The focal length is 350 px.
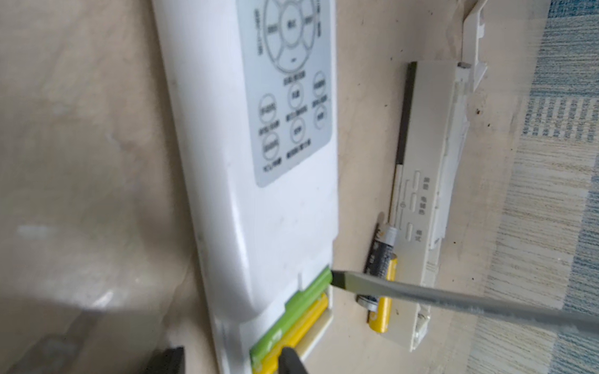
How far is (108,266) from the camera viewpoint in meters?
0.07

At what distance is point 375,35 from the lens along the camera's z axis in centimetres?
15.8

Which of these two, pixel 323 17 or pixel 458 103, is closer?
pixel 323 17

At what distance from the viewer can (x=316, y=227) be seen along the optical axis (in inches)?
4.34

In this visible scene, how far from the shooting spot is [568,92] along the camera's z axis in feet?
2.26

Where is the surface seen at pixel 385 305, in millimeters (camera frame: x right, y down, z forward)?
(44, 61, 213)

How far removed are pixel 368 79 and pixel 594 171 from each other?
2.172ft

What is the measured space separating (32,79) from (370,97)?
138 mm

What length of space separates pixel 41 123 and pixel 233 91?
3.6 cm

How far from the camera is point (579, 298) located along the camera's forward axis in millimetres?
664

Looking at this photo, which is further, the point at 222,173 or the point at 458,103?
the point at 458,103

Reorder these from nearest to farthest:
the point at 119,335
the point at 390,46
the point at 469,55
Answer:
the point at 119,335 < the point at 390,46 < the point at 469,55

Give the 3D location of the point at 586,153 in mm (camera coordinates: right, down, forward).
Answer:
(448, -54, 673)

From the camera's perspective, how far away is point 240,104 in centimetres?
7.1

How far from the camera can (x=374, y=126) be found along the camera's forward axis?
175 mm

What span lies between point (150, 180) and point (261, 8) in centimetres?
4.3

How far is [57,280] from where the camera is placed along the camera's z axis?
0.06 metres

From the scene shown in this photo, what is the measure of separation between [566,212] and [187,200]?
29.33 inches

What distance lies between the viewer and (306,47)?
0.284ft

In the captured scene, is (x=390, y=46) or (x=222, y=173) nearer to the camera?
(x=222, y=173)

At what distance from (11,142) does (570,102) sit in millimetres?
814

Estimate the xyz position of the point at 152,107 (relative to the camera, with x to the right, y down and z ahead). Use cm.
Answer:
(-3.3, -1.7, 7.3)

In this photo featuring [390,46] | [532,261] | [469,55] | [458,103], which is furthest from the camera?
[532,261]
